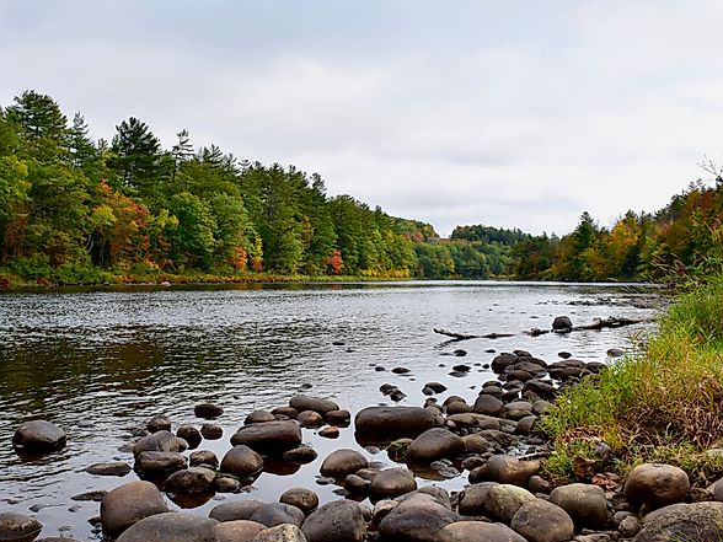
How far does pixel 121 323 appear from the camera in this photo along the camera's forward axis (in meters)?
28.0

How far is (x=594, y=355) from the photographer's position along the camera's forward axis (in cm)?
2215

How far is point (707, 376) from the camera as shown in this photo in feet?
29.3

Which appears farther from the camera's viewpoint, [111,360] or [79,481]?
[111,360]

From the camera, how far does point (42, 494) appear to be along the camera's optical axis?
7980 mm

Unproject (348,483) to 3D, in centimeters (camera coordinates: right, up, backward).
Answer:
(-17, -276, -859)

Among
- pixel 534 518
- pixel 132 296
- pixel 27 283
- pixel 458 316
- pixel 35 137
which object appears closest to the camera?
pixel 534 518

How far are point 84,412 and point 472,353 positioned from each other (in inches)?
541

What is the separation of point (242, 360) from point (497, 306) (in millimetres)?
32991

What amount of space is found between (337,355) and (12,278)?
43.8 metres

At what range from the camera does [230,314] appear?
3493 centimetres

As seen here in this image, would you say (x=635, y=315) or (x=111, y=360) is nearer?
(x=111, y=360)

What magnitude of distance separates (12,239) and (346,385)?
170 feet

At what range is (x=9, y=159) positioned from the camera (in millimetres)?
54510

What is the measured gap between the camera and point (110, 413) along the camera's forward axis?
12430mm

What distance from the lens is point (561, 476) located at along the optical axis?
27.0 ft

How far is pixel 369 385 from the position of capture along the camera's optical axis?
52.8 ft

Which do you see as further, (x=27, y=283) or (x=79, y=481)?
(x=27, y=283)

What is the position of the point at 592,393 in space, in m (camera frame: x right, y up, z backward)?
(3.41, -1.83, -10.06)

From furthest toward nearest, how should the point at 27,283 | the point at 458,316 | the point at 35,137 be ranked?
the point at 35,137, the point at 27,283, the point at 458,316

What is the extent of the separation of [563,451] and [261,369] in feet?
35.8

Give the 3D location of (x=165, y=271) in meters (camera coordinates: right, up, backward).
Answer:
(-23.24, -0.02, -77.53)

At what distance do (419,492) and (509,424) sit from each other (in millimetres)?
4628
